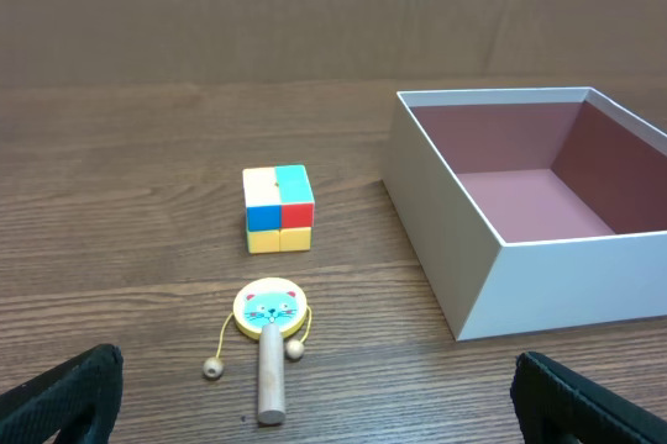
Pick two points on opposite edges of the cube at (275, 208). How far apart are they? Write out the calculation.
True span ≈ 4.9 cm
Endpoints: (246, 210), (314, 206)
Apparent span = √((314 − 246)² + (210 − 206)²) = 68 px
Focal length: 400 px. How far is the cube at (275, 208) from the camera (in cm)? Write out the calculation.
Depth = focal length × true span ÷ apparent span = 400 × 4.9 ÷ 68 = 28.8 cm
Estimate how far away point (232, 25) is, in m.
0.52
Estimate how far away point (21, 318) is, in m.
0.27
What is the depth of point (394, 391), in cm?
24.1
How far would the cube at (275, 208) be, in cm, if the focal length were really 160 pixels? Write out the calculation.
Depth = focal length × true span ÷ apparent span = 160 × 4.9 ÷ 68 = 11.5 cm
